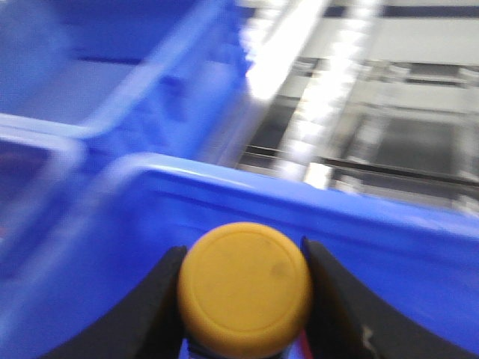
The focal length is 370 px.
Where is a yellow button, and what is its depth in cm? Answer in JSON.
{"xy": [245, 295], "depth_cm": 9.9}
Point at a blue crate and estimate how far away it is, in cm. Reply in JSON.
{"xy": [125, 76], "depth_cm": 68.9}
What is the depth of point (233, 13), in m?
0.490
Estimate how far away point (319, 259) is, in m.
0.098
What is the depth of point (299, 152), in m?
0.469
